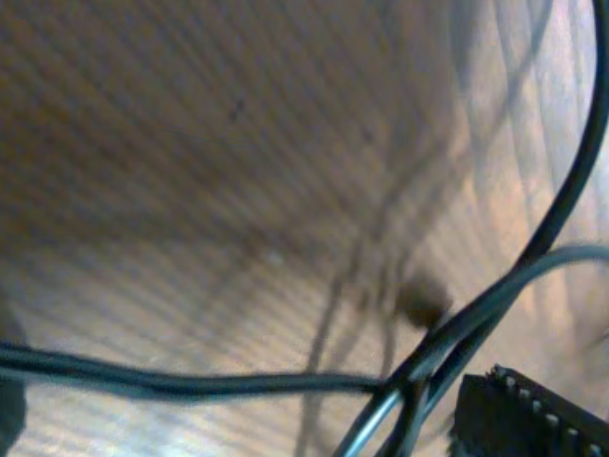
point (360,50) distance from lens (inches) = 5
point (334,278) distance from lens (inches) = 6
point (357,99) vs point (89,25) closest = point (89,25)
sensor-to-point (242,226) distance (inches) = 5
point (273,55)–point (357,99) distance (inches) = 1
distance camera to point (332,115) (inches) = 5
camera range to point (273,55) (inches) = 4
